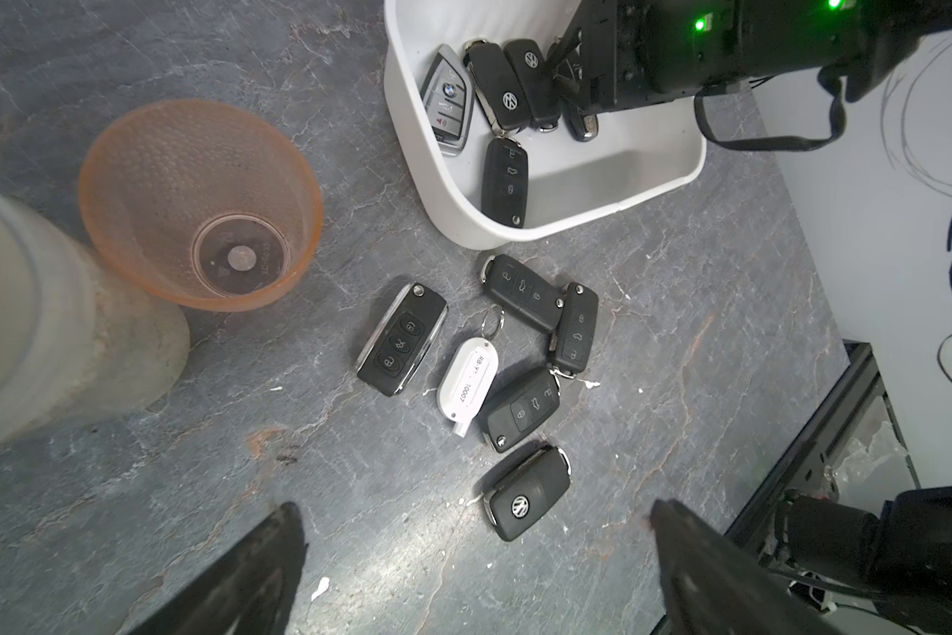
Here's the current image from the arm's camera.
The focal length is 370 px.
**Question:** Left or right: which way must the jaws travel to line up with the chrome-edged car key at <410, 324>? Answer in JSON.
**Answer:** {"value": "left"}

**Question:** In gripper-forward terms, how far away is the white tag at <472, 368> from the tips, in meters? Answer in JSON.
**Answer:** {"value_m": 0.140}

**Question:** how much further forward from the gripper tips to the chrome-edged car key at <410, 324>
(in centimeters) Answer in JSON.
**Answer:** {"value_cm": 13.3}

